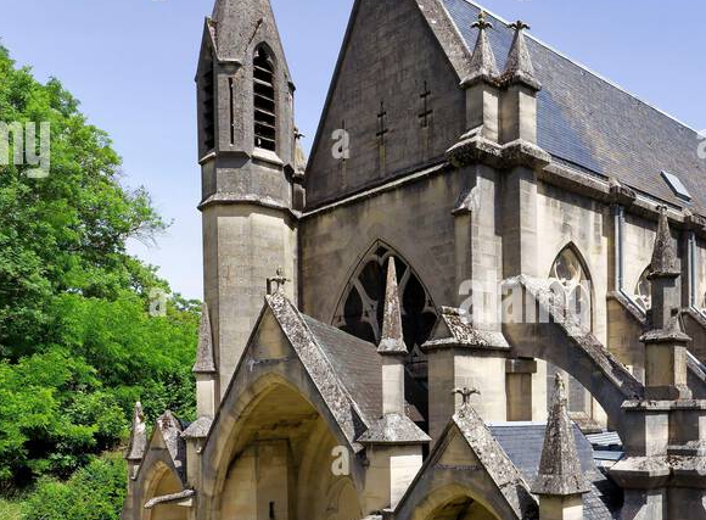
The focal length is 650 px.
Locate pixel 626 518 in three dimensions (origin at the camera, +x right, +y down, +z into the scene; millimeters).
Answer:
(4478, 4245, 9560)

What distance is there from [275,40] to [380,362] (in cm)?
1037

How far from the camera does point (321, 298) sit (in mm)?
19055

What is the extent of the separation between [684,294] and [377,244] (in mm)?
9006

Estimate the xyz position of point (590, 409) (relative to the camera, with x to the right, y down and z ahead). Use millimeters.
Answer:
(6045, 3759, 15329)

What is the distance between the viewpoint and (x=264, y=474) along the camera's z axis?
56.3 ft

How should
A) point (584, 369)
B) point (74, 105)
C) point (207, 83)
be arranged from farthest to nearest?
point (74, 105), point (207, 83), point (584, 369)

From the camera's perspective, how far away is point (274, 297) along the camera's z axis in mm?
15451

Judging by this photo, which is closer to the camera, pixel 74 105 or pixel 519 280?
pixel 519 280

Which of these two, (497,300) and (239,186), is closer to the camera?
(497,300)

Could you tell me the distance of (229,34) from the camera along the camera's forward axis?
1978 cm

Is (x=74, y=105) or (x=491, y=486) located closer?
(x=491, y=486)

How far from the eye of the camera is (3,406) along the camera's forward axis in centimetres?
2680

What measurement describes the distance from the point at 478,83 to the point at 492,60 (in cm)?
73

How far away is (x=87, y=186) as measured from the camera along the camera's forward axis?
129ft

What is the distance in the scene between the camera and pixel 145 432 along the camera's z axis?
22072mm

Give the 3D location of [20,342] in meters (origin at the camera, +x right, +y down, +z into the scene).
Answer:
(-12.82, 3.69, 30.59)

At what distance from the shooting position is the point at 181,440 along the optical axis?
19.7 metres

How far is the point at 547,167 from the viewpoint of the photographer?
48.5 feet

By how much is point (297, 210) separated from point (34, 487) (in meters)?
15.8

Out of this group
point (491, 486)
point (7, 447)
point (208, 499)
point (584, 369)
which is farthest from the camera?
point (7, 447)

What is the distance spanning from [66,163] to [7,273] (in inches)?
277

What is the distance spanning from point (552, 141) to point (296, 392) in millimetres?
8988
